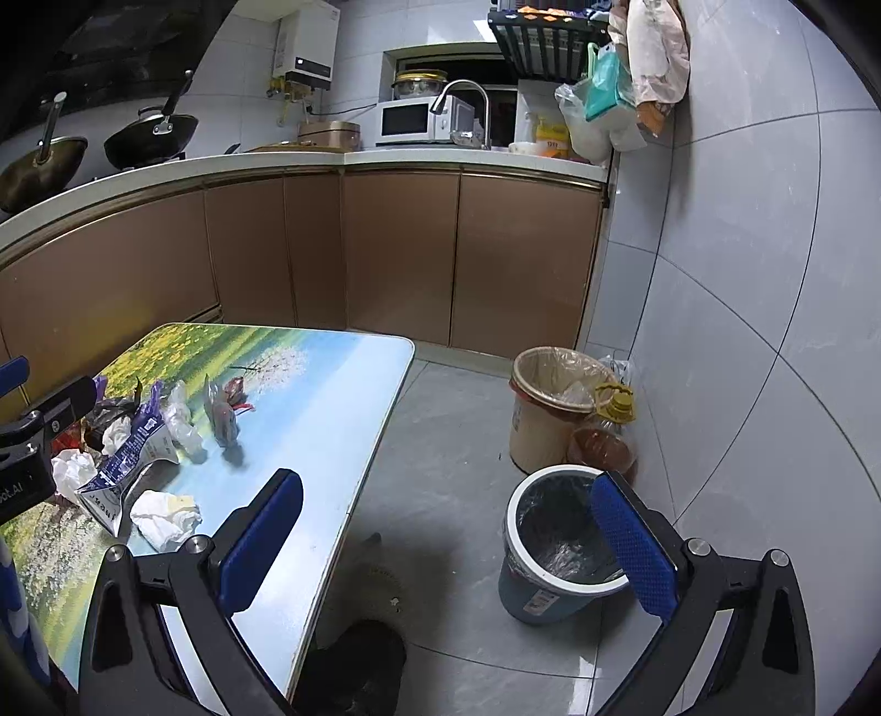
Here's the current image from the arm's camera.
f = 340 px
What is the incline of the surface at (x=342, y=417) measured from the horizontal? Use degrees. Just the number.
0
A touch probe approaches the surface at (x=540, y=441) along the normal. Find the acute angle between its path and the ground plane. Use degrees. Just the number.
5
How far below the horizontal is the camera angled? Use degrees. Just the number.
30
